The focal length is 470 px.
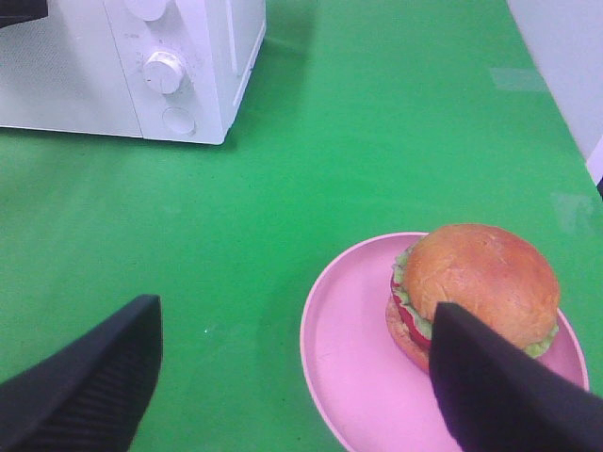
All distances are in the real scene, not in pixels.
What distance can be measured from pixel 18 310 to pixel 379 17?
65.9 centimetres

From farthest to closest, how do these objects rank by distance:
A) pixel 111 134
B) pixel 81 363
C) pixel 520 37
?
pixel 520 37 → pixel 111 134 → pixel 81 363

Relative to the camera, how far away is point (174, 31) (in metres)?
0.435

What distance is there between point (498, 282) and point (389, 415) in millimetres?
130

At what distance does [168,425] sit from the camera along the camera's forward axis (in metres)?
0.351

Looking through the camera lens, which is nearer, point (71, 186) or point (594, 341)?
point (594, 341)

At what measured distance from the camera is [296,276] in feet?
1.440

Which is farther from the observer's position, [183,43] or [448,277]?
[183,43]

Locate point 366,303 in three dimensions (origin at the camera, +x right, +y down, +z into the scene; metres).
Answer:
(0.057, 0.084, 0.421)

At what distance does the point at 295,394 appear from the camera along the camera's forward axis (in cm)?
36.7

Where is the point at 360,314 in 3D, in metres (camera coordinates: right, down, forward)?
(0.051, 0.093, 0.413)

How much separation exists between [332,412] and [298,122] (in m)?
0.353

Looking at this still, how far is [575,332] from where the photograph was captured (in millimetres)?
407

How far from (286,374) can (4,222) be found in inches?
12.78

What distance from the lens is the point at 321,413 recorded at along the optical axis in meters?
0.339

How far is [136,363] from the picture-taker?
9.9cm

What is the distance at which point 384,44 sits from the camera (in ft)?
2.359

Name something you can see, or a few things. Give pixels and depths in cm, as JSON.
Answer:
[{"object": "pink plate", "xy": [348, 367], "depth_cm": 38.1}, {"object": "burger", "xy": [471, 292], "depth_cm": 32.7}]
